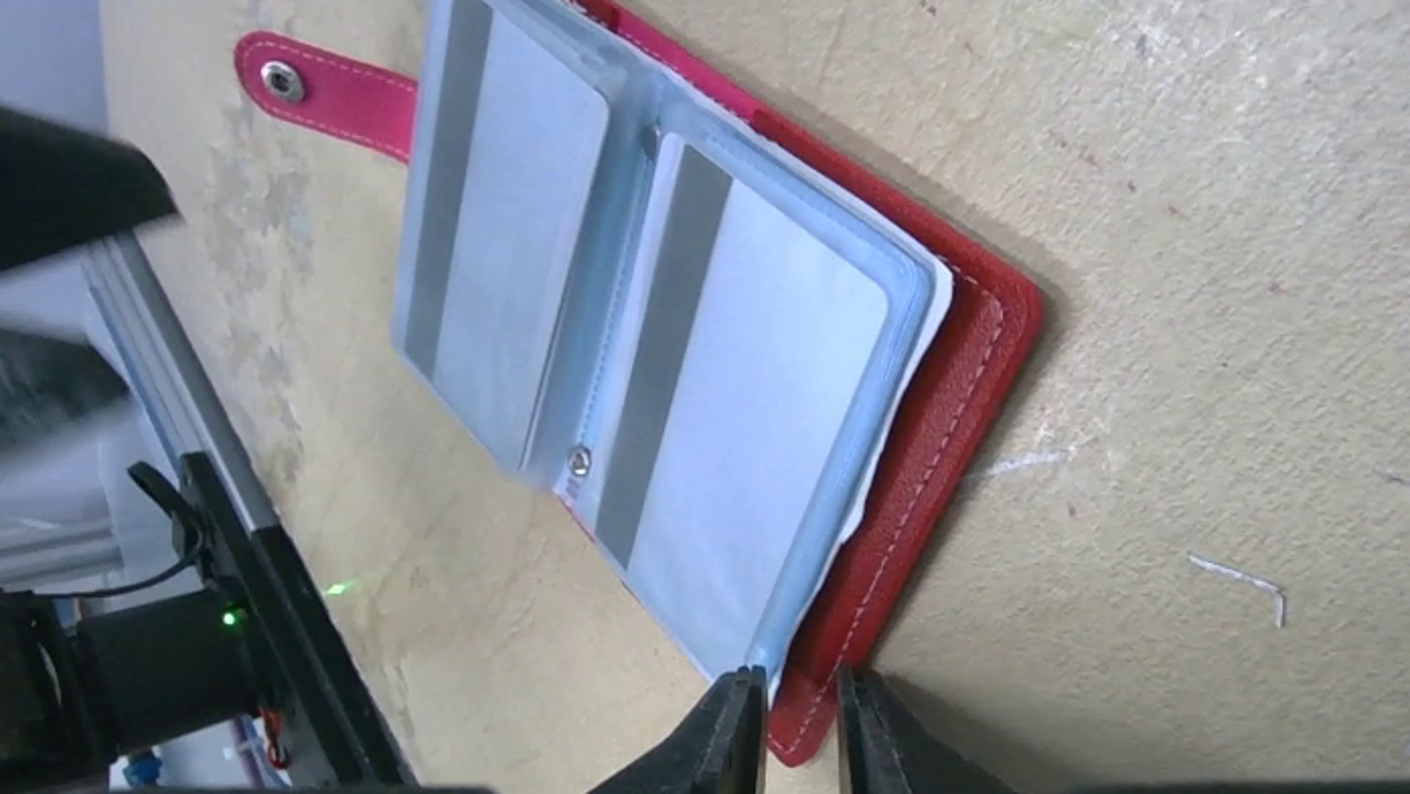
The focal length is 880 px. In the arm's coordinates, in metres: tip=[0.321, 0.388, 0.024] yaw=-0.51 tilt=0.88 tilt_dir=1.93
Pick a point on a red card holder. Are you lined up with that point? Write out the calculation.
Red card holder: pixel (355, 104)
Going straight down, the gripper lands at: (818, 639)
Offset right in the picture: about -0.132 m
Offset up in the picture: about 0.095 m
Picture right, in the arm's axes = (cos(yaw), sin(yaw)) = (cos(-0.51), sin(-0.51)) = (0.873, -0.488)
Picture up, in the arm's axes = (-sin(yaw), cos(yaw)) = (0.488, 0.873)
Move = offset right * picture right + offset up * picture up = -0.132 * (0.873, -0.488) + 0.095 * (0.488, 0.873) = (-0.069, 0.147) m
New position = tip + move = (0.321, 0.388) + (-0.069, 0.147) = (0.252, 0.535) m
Length of the move = sqrt((-0.069)^2 + 0.147^2) = 0.162 m
Lined up (within 0.02 m)? 0.162 >= 0.02, so no
